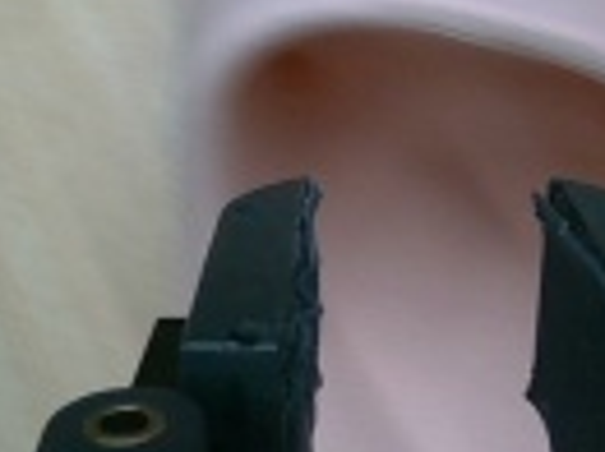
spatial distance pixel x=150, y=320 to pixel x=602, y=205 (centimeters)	11.1
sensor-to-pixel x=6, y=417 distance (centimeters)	18.2
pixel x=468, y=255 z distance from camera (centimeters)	19.2
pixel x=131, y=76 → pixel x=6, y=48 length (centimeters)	2.8
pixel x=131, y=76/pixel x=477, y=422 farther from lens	pixel x=131, y=76
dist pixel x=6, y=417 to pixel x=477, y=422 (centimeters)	8.4
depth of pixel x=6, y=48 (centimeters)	21.5
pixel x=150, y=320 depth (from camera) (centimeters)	18.8
